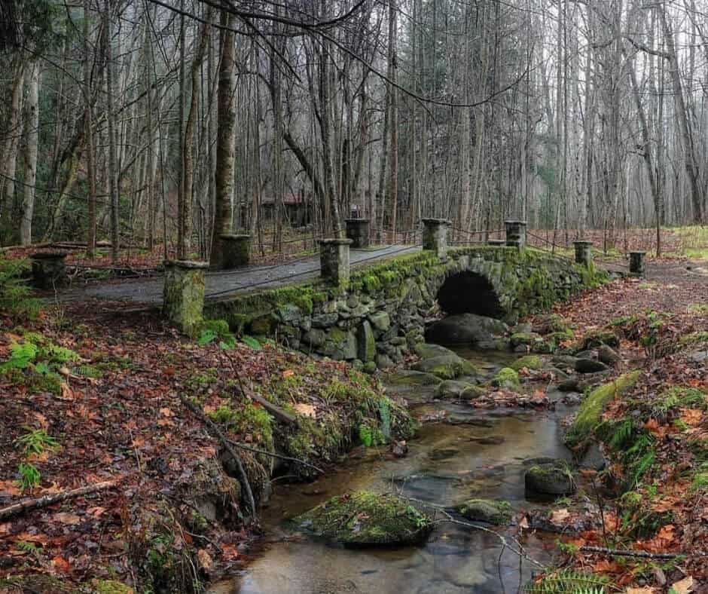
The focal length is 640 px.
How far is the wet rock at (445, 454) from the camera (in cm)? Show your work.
Edge pixels: (428, 455), (458, 451)
Physical size ~ 34.9 cm
Size in pixels = sqrt((458 - 428)**2 + (455 - 451)**2) = 30 px
Depth = focal length * physical size / size in pixels = 640 * 34.9 / 30 = 744.5 cm
